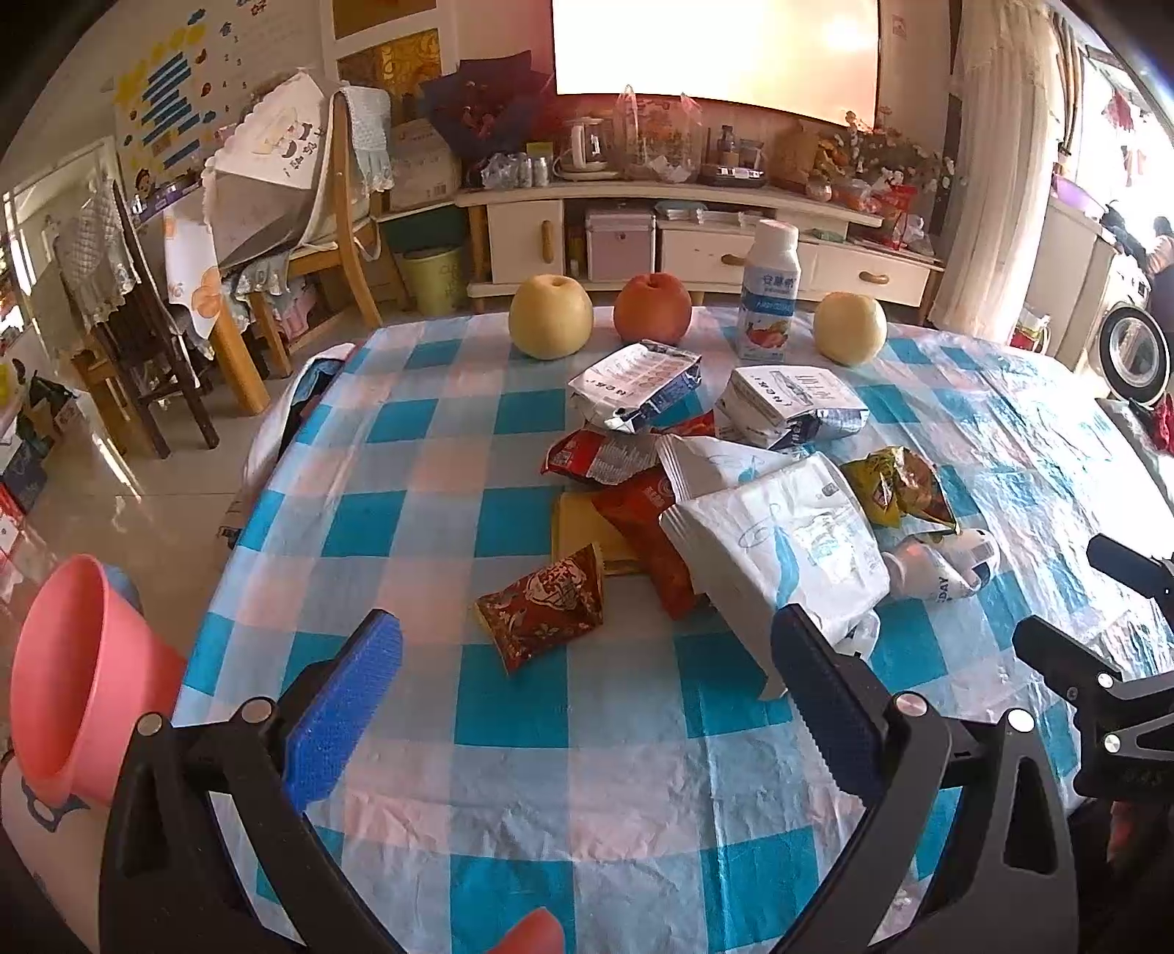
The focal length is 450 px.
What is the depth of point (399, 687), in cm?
20.2
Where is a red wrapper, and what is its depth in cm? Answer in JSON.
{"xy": [544, 610], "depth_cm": 21.2}
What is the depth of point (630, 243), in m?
1.25
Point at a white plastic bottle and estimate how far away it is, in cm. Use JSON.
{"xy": [772, 263], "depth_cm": 34.0}
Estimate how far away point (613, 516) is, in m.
0.25
